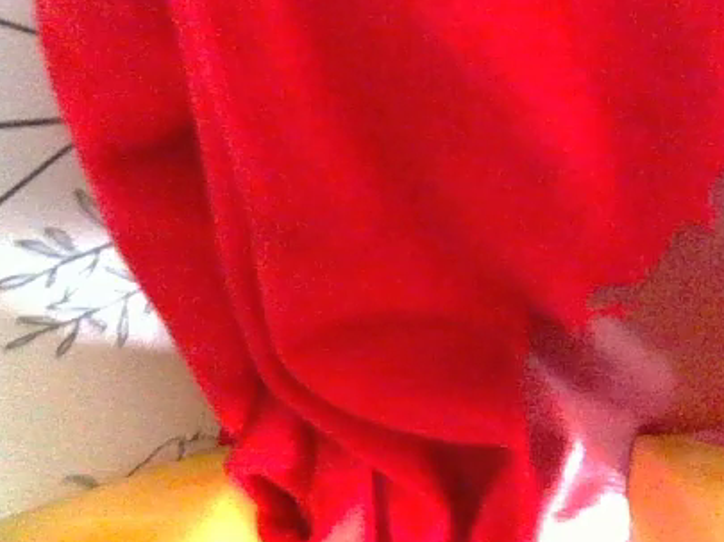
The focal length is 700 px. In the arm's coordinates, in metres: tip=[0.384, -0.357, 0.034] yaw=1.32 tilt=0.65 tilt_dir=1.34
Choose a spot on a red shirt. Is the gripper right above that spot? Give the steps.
Red shirt: at (408, 104)
Going straight down, the gripper lands at: (462, 467)
Error right in the picture ≈ -0.006 m
Error up in the picture ≈ 0.051 m
Picture right, in the arm's axes = (cos(yaw), sin(yaw)) = (cos(1.32), sin(1.32)) = (0.248, 0.969)
Picture up, in the arm's axes = (-sin(yaw), cos(yaw)) = (-0.969, 0.248)
Move = error right * picture right + error up * picture up = -0.006 * (0.248, 0.969) + 0.051 * (-0.969, 0.248) = (-0.051, 0.007) m
Target = tip + move = (0.384, -0.357) + (-0.051, 0.007) = (0.333, -0.350) m
Distance to move = sqrt((-0.051)^2 + 0.007^2) = 0.051 m
Lined up (within 0.02 m)? 0.051 >= 0.02, so no
